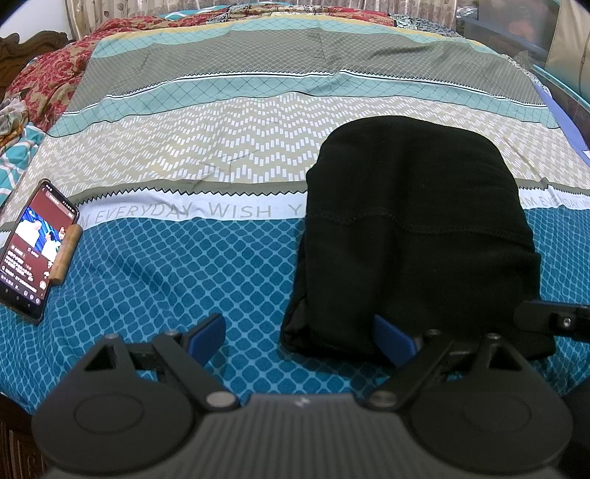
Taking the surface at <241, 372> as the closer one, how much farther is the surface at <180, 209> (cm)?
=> about 9.6 cm
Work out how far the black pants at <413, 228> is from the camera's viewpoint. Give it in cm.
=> about 19.2 cm
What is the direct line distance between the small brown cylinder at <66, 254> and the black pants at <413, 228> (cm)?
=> about 36.1 cm
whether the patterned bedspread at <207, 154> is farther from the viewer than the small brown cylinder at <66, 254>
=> yes
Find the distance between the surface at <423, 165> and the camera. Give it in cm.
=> about 21.4 cm
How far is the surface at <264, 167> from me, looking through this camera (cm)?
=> about 32.3 cm
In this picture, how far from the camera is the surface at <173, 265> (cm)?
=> about 23.0 cm
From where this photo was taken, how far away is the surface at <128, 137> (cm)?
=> about 39.3 cm
